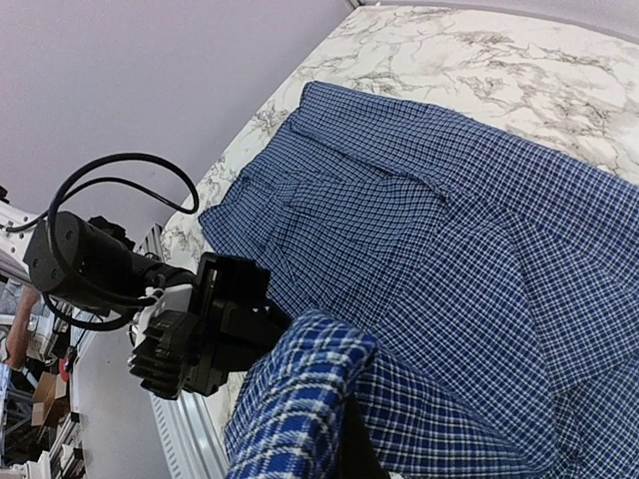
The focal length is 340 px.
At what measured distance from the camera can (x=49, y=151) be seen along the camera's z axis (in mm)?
562

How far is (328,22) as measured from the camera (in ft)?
2.319

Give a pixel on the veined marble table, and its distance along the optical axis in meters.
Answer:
(519, 70), 0.331 meters

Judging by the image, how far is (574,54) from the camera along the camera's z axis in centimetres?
28.6

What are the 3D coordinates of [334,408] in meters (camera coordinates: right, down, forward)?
(0.005, 0.039, 0.071)

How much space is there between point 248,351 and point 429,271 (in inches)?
6.46

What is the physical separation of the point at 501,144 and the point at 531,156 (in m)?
0.032

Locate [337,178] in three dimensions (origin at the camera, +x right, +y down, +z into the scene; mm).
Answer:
(34, -75, 437)

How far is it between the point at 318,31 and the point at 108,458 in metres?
1.035

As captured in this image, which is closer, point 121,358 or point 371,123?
point 371,123

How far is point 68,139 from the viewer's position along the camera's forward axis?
0.572m

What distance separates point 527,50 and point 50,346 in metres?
1.715

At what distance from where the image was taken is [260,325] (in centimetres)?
21.0

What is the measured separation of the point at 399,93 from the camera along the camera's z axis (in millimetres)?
443

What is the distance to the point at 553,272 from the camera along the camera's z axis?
0.223 m

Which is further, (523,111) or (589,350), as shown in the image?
(523,111)

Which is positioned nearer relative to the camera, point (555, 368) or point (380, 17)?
point (555, 368)

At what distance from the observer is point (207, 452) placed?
1.208ft
